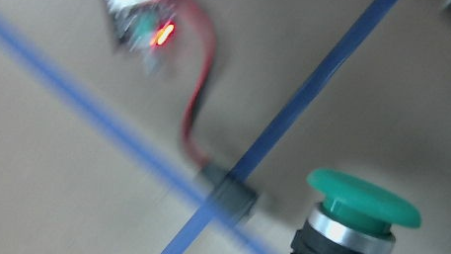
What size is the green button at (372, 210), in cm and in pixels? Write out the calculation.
Real size: about 3.9 cm
Opposite edges: (309, 183), (413, 228)
Apparent size = sqrt((413 - 309)^2 + (228 - 183)^2) = 113 px
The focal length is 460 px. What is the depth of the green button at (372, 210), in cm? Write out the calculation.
Distance = focal length * real size / apparent size = 460 * 3.9 / 113 = 15.9 cm
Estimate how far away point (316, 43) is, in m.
0.26
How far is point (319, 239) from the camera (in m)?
0.15
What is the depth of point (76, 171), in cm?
27.5
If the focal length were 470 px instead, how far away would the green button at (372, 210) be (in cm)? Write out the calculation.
Distance = focal length * real size / apparent size = 470 * 3.9 / 113 = 16.2 cm
